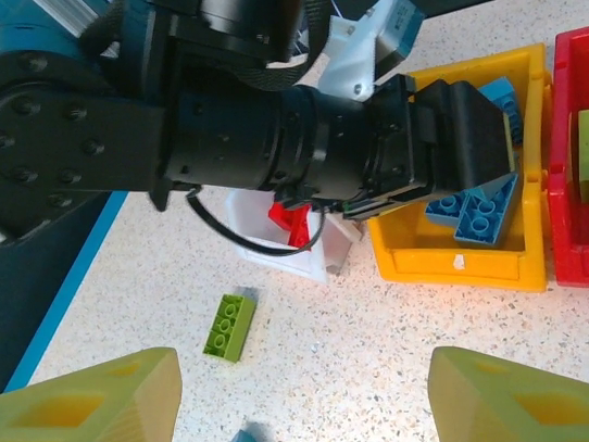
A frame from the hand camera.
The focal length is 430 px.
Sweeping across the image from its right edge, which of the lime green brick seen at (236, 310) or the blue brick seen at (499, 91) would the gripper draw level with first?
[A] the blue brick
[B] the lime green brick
[A] the blue brick
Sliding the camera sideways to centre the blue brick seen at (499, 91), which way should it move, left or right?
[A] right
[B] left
[A] right
